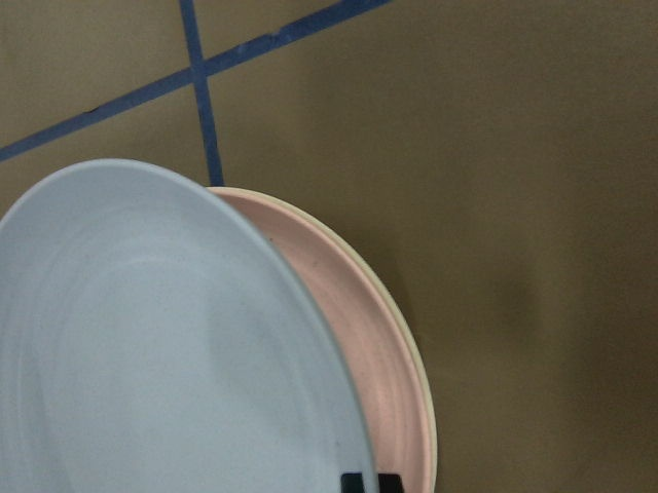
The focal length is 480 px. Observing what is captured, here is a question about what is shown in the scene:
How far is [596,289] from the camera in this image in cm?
19.3

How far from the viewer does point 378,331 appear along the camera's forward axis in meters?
0.204

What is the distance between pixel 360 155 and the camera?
0.234 m

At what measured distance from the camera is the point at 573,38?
0.625 ft

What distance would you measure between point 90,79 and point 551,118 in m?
0.283

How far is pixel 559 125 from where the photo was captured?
0.195 meters

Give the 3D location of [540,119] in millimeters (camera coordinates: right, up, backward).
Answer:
(88, 52, -198)

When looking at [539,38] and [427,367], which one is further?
[427,367]

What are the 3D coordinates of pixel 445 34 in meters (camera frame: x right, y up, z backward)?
(0.052, 0.094, -0.212)

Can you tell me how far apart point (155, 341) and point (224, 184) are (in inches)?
4.13

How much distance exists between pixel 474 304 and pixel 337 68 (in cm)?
13.2

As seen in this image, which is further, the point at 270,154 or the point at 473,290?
the point at 270,154

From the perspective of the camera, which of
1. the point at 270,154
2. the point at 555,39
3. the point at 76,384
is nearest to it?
the point at 555,39

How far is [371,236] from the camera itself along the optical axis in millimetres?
234

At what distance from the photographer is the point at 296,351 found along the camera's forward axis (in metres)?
0.186

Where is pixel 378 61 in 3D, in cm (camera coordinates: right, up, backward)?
(2.3, 8.8, -22.7)

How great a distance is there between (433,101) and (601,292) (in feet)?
0.356

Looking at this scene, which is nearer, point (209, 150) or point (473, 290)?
point (473, 290)

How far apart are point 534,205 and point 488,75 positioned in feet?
0.196

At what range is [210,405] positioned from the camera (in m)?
0.192

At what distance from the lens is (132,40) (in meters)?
0.297

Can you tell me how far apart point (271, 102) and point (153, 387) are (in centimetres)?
15.3

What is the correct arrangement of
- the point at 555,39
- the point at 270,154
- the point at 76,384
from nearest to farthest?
1. the point at 555,39
2. the point at 76,384
3. the point at 270,154
